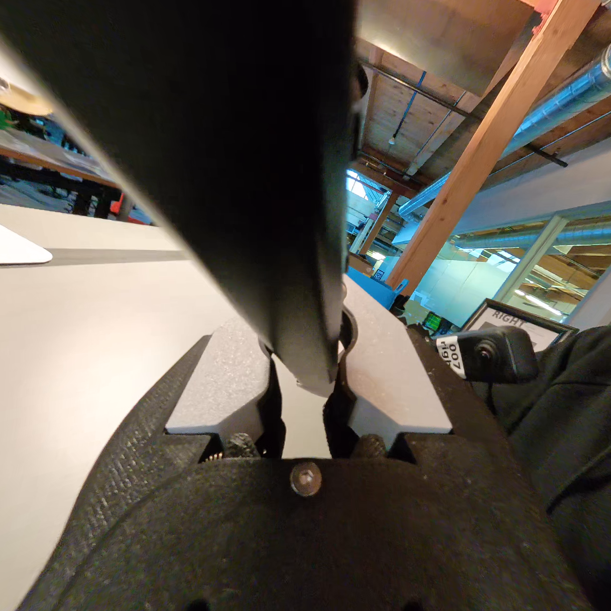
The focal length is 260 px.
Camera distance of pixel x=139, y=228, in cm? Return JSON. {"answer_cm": 62}
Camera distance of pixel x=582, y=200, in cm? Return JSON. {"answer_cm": 237}
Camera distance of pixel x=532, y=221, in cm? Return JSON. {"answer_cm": 300}
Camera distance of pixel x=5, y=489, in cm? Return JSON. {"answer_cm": 12}
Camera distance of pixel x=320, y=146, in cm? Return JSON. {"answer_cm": 3}
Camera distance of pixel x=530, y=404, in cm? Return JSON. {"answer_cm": 32}
